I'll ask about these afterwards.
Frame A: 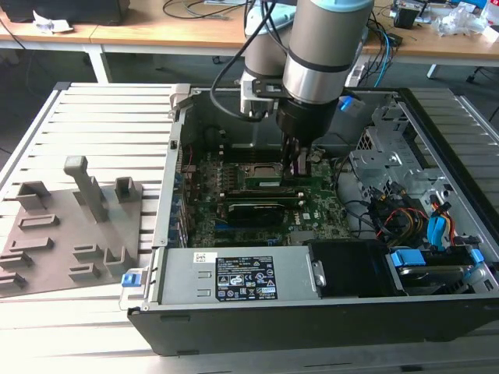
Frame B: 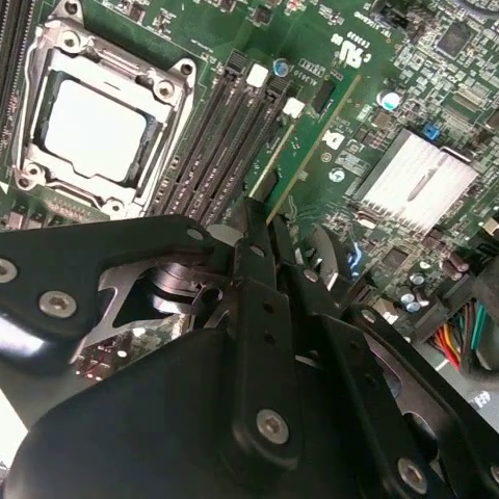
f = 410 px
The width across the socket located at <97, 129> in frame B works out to 8 cm.
